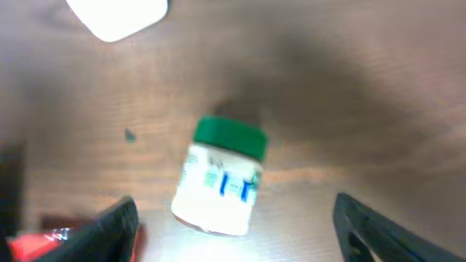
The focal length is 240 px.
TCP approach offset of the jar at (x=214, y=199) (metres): 0.07
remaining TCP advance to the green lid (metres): 0.10
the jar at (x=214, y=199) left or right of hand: left
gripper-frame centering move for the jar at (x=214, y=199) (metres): left by 0.01; down by 0.05
